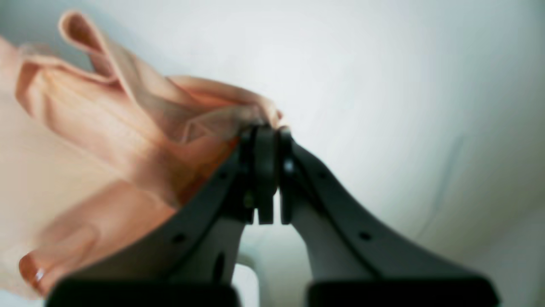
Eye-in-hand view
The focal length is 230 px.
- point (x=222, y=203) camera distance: 72 mm
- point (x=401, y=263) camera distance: 50 mm
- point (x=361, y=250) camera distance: 54 mm
